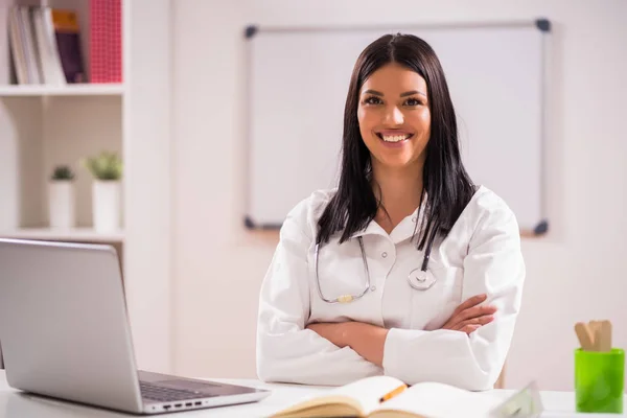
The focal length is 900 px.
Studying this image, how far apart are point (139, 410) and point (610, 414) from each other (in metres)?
0.76

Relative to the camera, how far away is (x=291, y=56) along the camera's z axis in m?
3.55

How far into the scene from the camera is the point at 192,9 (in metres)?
3.63

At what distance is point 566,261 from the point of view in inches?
134

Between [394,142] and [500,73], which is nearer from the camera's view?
[394,142]

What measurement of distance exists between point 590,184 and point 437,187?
145 centimetres

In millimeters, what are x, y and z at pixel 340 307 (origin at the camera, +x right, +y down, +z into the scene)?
(60, 223, 2035)

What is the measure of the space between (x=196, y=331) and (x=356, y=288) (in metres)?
1.76

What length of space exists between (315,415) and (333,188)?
1.10 m

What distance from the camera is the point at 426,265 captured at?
2020 millimetres

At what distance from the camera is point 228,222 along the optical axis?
3637 mm

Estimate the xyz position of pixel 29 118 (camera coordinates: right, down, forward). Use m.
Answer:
(-1.16, -0.37, 3.69)

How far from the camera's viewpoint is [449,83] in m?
3.43

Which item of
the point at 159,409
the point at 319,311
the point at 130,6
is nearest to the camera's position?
the point at 159,409

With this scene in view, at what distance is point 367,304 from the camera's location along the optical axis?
6.61ft

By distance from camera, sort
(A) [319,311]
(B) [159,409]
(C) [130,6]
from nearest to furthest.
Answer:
1. (B) [159,409]
2. (A) [319,311]
3. (C) [130,6]

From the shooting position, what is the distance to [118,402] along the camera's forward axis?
143 centimetres

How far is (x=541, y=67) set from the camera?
3.38 meters

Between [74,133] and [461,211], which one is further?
[74,133]

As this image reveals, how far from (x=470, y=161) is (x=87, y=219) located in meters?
1.58

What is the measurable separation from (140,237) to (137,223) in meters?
0.06

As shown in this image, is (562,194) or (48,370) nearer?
(48,370)

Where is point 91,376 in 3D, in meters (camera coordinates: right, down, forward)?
(-0.35, 0.27, 1.44)
